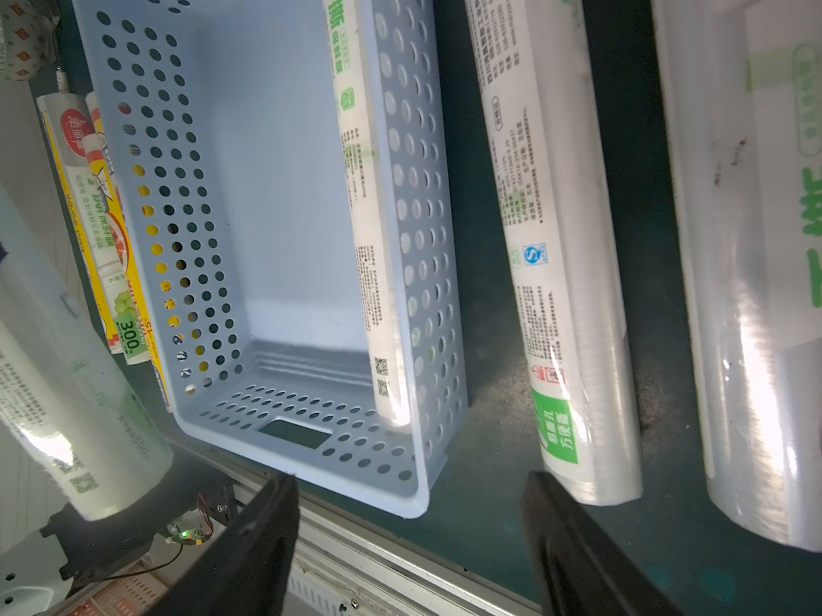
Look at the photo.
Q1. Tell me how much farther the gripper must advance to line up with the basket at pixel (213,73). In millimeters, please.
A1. 295 millimeters.

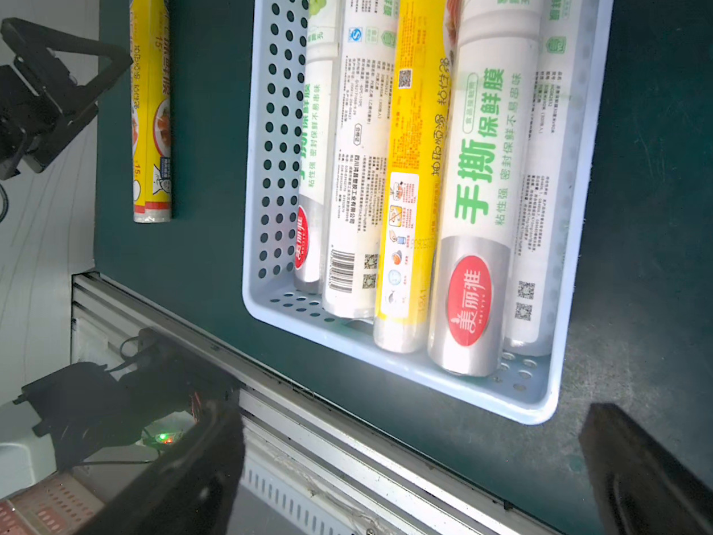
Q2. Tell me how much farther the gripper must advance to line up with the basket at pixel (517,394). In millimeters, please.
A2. 100 millimeters.

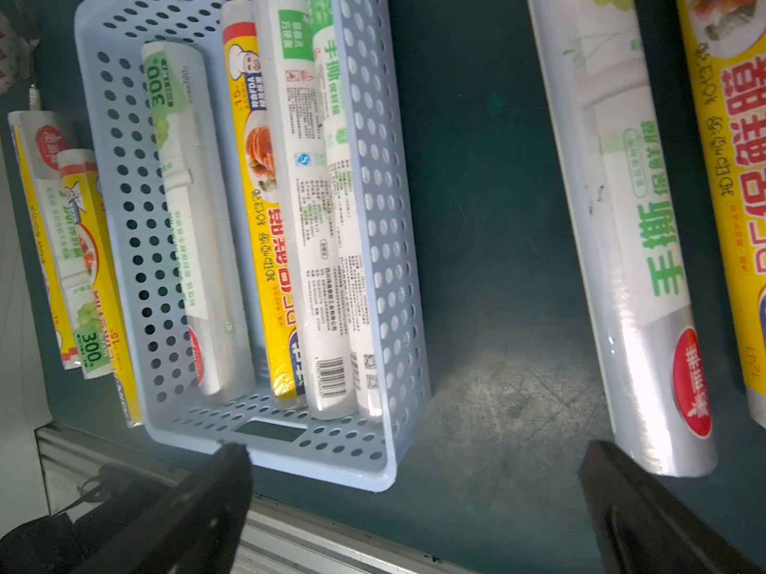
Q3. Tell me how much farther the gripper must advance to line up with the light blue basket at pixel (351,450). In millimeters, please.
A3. 99 millimeters.

